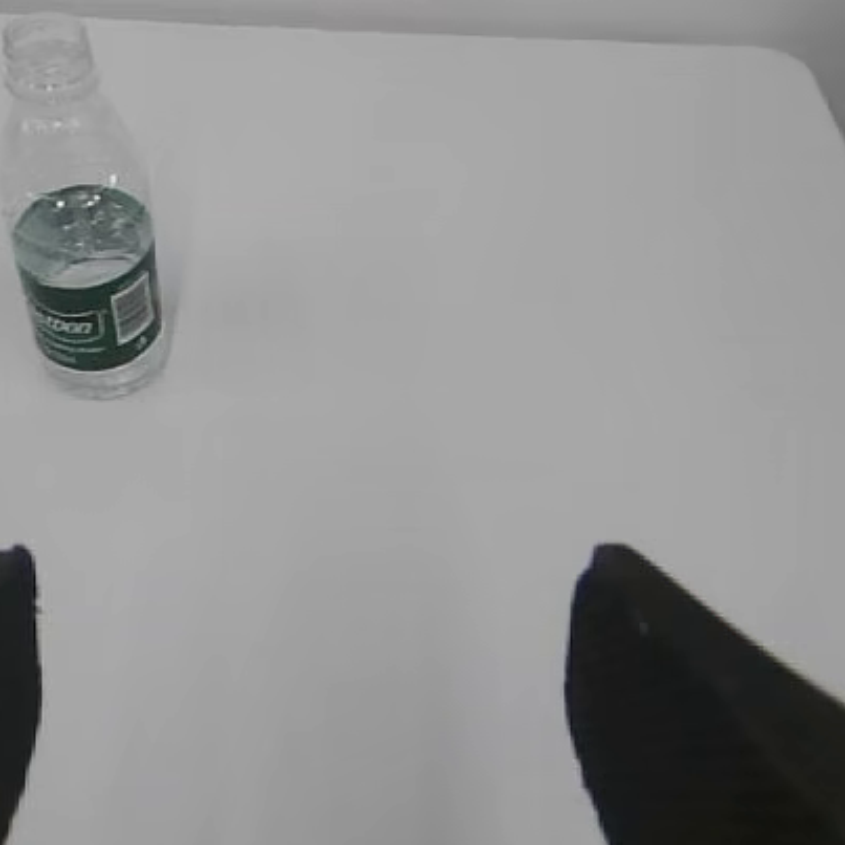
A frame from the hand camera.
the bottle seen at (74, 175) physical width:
5 cm
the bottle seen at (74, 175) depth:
39 cm
